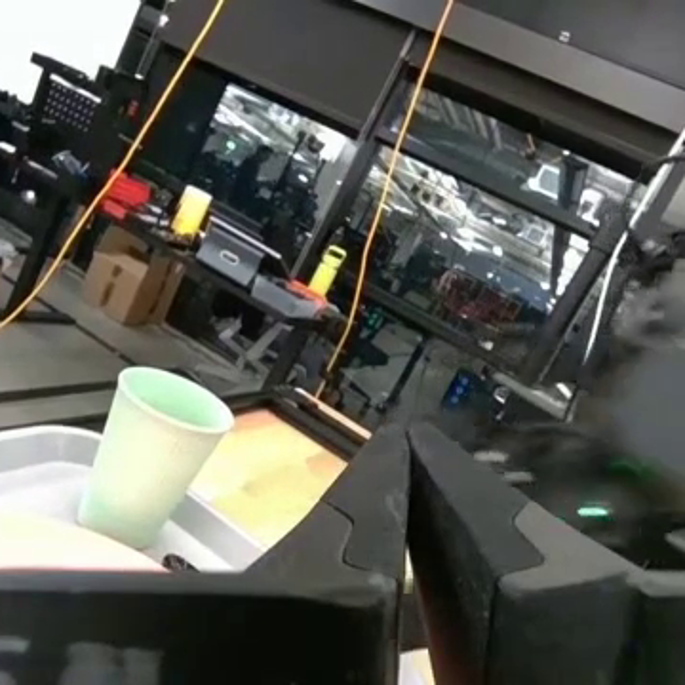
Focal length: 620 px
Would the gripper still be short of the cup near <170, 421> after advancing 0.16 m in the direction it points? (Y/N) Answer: Y
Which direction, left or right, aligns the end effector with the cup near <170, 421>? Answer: left
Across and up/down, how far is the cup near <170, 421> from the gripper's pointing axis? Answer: left 0.118 m, down 0.118 m
